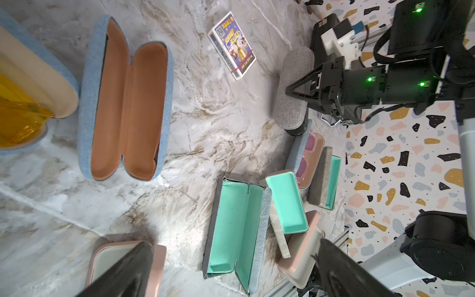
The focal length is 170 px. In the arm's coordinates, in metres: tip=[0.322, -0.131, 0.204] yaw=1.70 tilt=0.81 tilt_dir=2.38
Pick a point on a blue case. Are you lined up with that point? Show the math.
Blue case: pixel (93, 79)
Where the gripper would land if lowered straight down: (152, 192)
Offset right in the image ≈ -0.064 m
Offset up in the image ≈ 0.116 m
Image right, in the arm's axes = (cos(yaw), sin(yaw)) = (cos(1.70), sin(1.70)) = (-0.129, 0.992)
Image up, in the arm's axes = (-sin(yaw), cos(yaw)) = (-0.992, -0.129)
Move = offset right · image right + offset up · image up = -0.064 · (-0.129, 0.992) + 0.116 · (-0.992, -0.129) = (-0.107, -0.078) m
Goal = tip + move = (0.322, -0.131) + (-0.107, -0.078) = (0.215, -0.209) m
Distance to move = √((-0.107)² + (-0.078)²) = 0.132 m
Lined up (within 0.02 m)? 0.132 ≥ 0.02, so no
